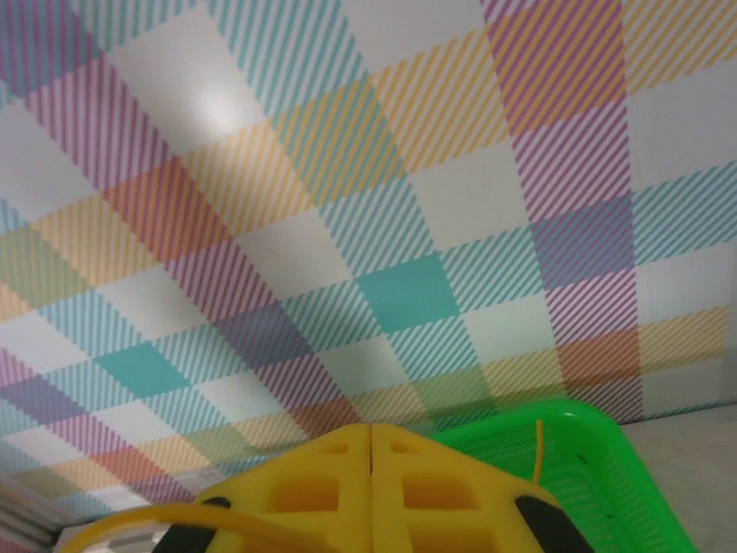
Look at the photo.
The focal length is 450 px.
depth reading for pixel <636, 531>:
0.465 meters.
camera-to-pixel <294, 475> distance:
0.072 meters.
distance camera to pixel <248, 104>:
0.352 meters.
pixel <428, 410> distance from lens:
0.594 meters.
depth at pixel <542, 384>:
0.556 meters.
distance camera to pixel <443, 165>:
0.380 meters.
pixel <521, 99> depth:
0.345 meters.
